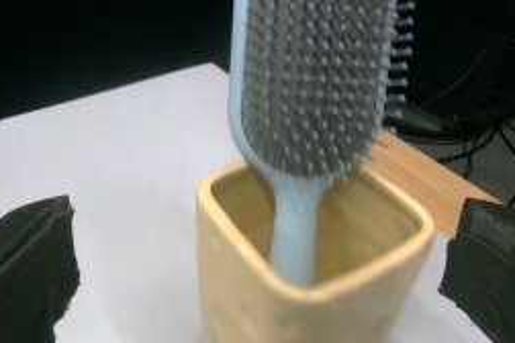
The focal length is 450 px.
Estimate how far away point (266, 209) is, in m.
0.238
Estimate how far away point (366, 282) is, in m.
0.162
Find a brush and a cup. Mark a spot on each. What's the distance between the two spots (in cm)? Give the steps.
Brush: at (319, 64), depth: about 18.9 cm
Cup: at (309, 309), depth: about 15.9 cm
Offset across the image: about 9.7 cm
Depth offset = 18.9 - 15.9 = 3.0 cm
Distance = sqrt(offset across the image^2 + depth offset^2) = sqrt(9.7^2 + 3.0^2) = 10.2 cm
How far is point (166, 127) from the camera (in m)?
0.439
